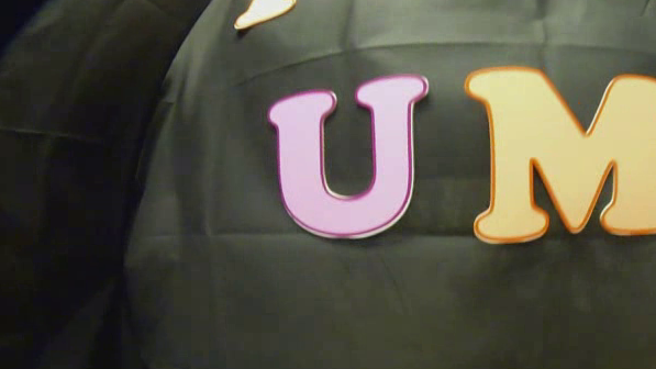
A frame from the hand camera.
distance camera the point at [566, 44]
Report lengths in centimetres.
45.8 centimetres
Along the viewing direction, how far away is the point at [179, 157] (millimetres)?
787 millimetres
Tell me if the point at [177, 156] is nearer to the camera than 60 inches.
Yes
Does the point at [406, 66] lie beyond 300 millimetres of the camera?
Yes
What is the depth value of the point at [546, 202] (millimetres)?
443 millimetres
